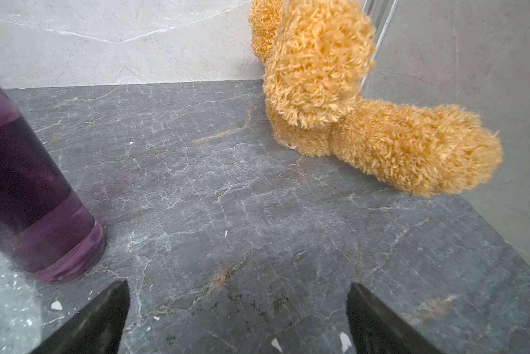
Prompt: Scanning the image column by column from right to left, which do you reach first, the bottle at 4,192 or the teddy bear?
Response: The teddy bear

Prompt: If you cut the photo vertically between the bottle at 4,192 and the teddy bear, would the teddy bear be on the right-hand piece?
Response: Yes

